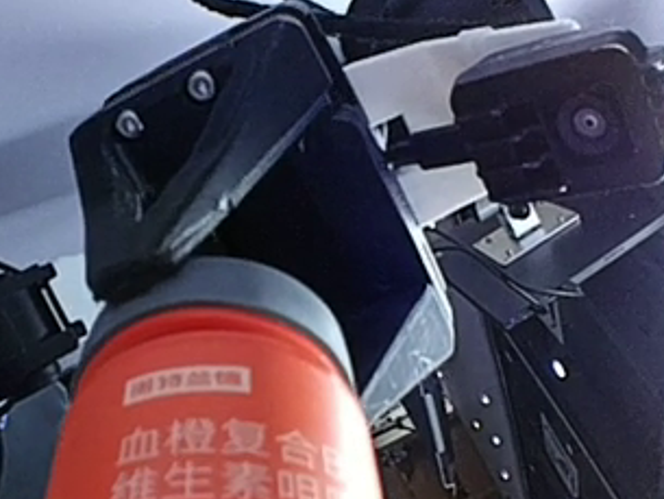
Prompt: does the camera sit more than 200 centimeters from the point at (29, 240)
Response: No

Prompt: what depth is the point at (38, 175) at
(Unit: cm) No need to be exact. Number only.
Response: 69

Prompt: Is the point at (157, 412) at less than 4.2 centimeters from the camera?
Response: No

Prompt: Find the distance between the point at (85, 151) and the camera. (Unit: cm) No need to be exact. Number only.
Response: 17

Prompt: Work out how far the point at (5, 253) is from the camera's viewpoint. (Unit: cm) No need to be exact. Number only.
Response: 72

